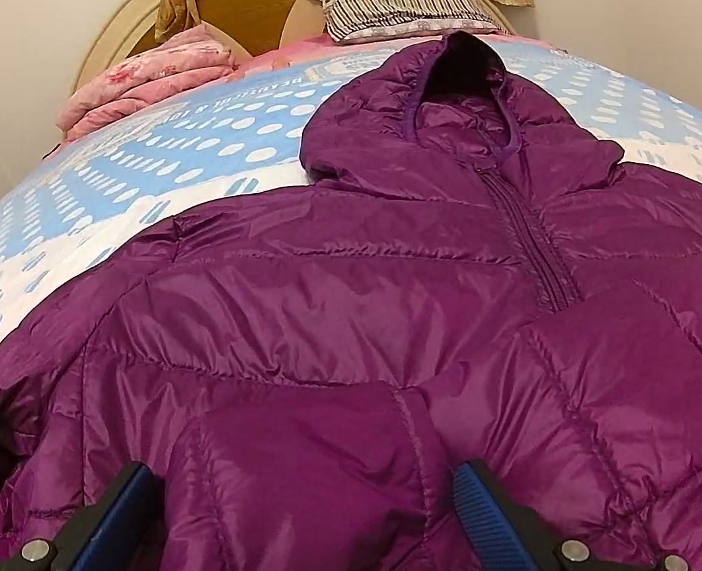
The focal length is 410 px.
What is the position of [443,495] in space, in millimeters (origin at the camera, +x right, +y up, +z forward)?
(25, -52, 92)

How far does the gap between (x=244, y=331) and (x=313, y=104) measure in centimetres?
43.5

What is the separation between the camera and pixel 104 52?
1238mm

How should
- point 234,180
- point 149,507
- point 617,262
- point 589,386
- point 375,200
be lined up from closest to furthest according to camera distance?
point 149,507 → point 589,386 → point 617,262 → point 375,200 → point 234,180

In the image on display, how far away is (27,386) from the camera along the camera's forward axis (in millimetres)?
105

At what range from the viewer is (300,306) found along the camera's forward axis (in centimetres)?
14.0

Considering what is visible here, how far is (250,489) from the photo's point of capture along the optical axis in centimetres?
7.5

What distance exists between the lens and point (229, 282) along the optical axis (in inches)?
5.85

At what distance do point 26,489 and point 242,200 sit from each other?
0.176m

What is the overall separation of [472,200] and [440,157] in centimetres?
5.6

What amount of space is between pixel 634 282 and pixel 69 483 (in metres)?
0.211

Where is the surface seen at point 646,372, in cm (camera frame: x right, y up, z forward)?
(9.6, -2.3, 10.4)

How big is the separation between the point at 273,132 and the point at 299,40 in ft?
3.906

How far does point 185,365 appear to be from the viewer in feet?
0.400

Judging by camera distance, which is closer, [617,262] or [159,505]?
[159,505]

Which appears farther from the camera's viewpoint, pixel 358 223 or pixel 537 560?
pixel 358 223

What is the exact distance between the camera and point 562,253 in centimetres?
16.2

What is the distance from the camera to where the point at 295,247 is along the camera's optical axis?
17.1cm

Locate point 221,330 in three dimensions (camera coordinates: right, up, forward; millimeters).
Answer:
(-43, -14, 131)

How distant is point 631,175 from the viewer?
0.705ft

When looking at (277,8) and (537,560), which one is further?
(277,8)

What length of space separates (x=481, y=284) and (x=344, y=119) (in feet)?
0.715

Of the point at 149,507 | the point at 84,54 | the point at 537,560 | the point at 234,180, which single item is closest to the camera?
the point at 537,560
